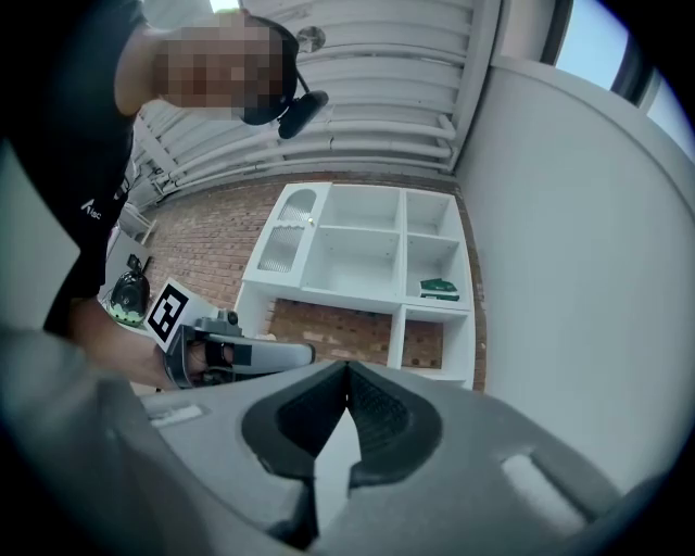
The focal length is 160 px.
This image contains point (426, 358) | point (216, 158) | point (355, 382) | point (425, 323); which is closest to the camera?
point (355, 382)

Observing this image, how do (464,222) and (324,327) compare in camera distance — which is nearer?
(324,327)

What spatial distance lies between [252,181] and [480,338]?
2577 mm

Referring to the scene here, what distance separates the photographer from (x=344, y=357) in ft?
2.743

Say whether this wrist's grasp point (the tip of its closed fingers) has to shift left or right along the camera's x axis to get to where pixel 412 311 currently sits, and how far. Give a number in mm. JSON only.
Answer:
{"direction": "right", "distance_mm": 259}

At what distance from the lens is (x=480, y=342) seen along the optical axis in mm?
785

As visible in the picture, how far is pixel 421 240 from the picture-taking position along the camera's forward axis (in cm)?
75.2

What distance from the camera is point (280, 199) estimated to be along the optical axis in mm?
900

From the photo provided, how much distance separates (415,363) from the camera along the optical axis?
2.586 ft

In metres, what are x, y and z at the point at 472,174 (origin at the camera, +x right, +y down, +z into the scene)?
(1.053, -0.863, 1.062)

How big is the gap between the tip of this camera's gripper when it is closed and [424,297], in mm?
608

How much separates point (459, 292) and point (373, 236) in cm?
48.5

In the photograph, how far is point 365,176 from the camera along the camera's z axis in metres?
1.450

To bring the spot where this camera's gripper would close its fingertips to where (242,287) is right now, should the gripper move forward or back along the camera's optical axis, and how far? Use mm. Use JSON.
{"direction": "forward", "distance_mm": 592}

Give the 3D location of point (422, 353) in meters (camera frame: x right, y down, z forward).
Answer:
(0.405, 0.425, 0.803)

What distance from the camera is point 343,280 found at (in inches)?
37.19

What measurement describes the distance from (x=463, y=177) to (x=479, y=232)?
672mm

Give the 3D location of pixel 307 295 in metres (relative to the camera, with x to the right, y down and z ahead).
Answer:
(-0.190, 0.093, 0.745)

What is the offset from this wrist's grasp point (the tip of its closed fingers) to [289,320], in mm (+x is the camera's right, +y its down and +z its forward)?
(-352, 220, 834)

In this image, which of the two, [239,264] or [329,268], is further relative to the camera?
[239,264]

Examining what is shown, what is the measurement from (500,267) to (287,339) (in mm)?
1330

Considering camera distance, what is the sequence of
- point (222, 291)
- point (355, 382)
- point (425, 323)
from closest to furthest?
point (355, 382) → point (425, 323) → point (222, 291)

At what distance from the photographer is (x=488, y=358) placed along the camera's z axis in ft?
2.389

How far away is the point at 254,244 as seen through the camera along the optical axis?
3.964ft

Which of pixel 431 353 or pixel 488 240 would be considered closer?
pixel 431 353

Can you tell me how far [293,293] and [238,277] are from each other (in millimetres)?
672

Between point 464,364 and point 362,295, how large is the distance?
490 mm
